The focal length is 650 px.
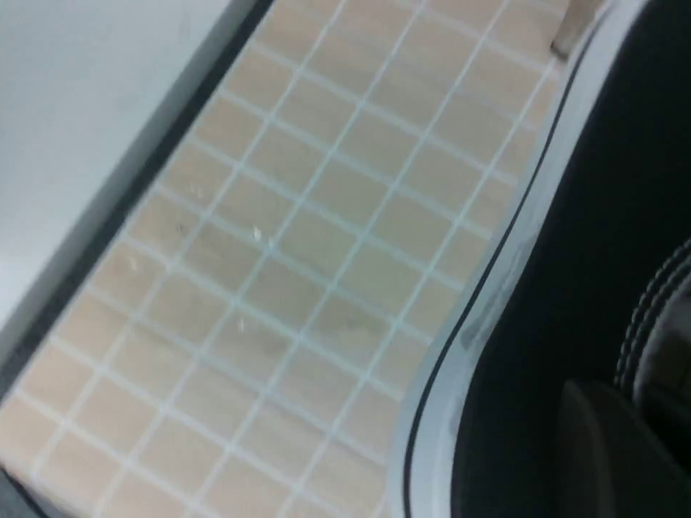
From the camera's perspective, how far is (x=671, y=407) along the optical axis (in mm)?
103

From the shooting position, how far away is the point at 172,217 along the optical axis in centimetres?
42.6

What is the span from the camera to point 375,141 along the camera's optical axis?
42.7 centimetres

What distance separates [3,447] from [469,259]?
31.0 centimetres

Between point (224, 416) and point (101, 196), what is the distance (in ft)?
0.548

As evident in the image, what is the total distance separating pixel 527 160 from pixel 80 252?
0.297 m

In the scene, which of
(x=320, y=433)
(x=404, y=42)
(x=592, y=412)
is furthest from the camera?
(x=404, y=42)

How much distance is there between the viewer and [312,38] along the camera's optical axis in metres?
0.446

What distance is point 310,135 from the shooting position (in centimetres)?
43.1

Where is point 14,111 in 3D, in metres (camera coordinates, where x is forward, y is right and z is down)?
(0.451, -0.225, -0.101)

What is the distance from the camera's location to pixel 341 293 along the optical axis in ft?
1.339

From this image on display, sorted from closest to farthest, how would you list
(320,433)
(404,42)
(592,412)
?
(592,412)
(320,433)
(404,42)

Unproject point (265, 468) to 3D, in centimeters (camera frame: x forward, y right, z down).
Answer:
(38.9, -4.8, 12.6)

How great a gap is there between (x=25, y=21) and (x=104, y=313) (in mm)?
218

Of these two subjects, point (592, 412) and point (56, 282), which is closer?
point (592, 412)

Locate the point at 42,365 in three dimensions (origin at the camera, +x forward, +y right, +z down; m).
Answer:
(0.412, -0.190, 0.067)

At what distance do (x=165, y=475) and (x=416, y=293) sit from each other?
18.7cm

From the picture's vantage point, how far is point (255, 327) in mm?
408

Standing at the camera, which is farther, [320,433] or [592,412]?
[320,433]

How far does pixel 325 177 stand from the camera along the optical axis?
42.4 cm

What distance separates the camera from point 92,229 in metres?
0.433

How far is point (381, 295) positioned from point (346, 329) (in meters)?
0.031
